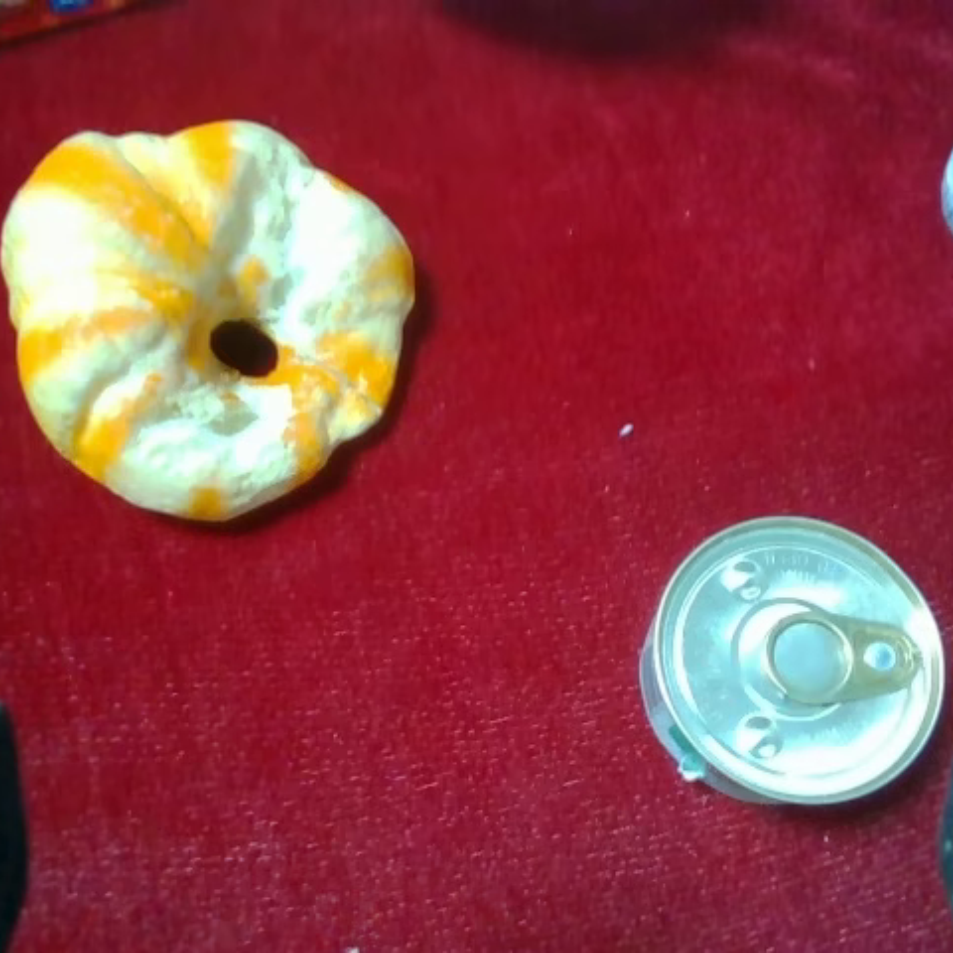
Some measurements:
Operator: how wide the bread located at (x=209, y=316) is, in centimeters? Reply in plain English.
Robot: A gripper closing on the bread located at (x=209, y=316) needs an opening of about 10.1 centimeters.
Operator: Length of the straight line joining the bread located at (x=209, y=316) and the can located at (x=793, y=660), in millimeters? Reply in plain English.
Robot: Taking depth into account, the bread located at (x=209, y=316) and the can located at (x=793, y=660) are 167 millimeters apart.
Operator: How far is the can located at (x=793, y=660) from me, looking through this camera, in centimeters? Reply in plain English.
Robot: The distance between the lens and the can located at (x=793, y=660) is 27.6 centimeters.
